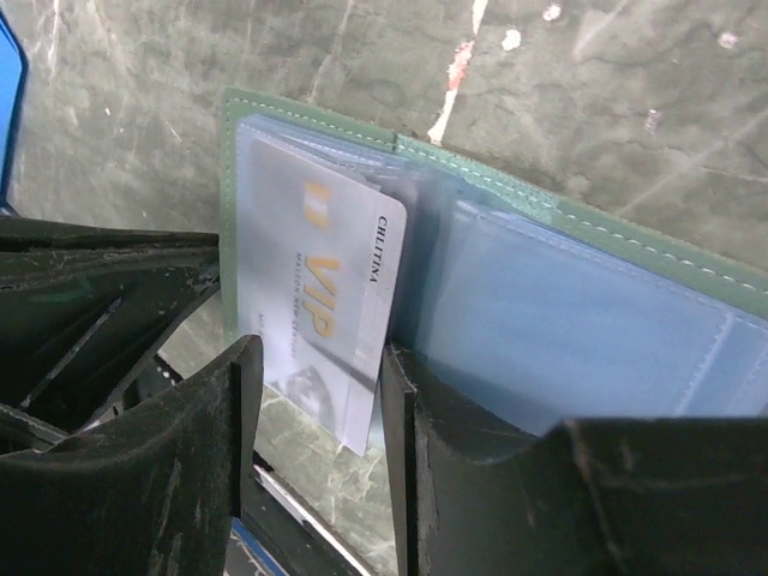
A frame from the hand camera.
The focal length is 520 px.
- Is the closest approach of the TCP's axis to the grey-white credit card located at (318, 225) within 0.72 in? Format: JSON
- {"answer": false}
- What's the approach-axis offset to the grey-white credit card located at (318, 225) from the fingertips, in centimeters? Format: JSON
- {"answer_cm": 1.8}
